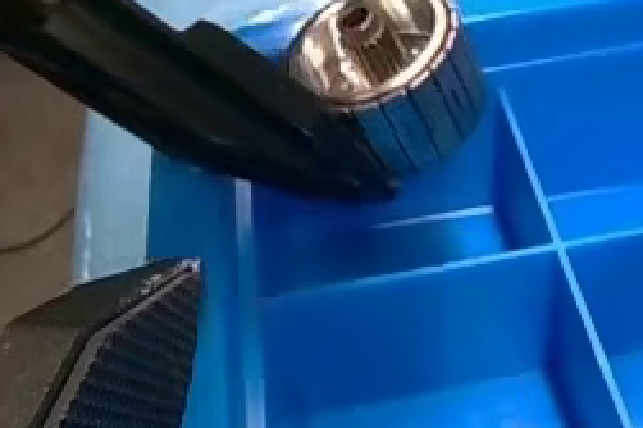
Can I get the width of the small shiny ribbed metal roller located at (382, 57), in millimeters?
36 mm.

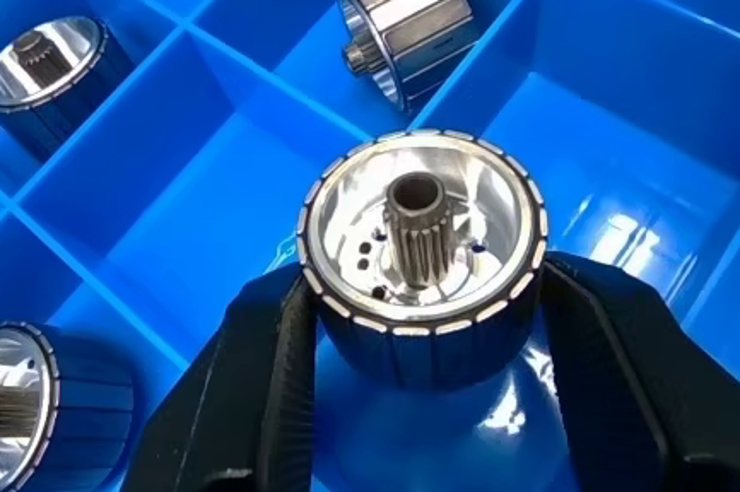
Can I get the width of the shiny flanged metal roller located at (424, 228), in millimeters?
36 mm.

